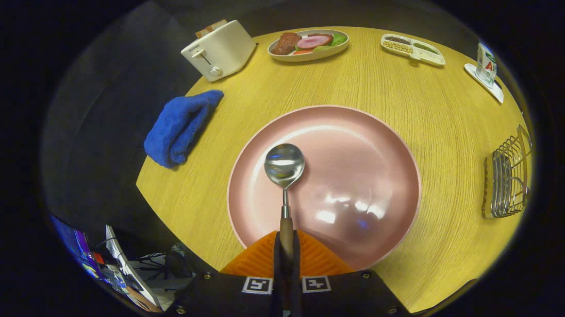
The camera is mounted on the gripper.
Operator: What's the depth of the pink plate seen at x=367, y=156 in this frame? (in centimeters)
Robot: 15.8 centimeters
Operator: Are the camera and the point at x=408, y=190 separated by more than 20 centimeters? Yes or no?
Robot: No
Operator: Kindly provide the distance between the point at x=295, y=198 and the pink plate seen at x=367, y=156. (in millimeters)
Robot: 90 millimeters
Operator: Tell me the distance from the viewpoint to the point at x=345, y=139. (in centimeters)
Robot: 17.5 centimeters
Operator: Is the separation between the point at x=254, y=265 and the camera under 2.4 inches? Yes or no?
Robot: No
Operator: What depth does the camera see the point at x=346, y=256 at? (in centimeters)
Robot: 11.7 centimeters
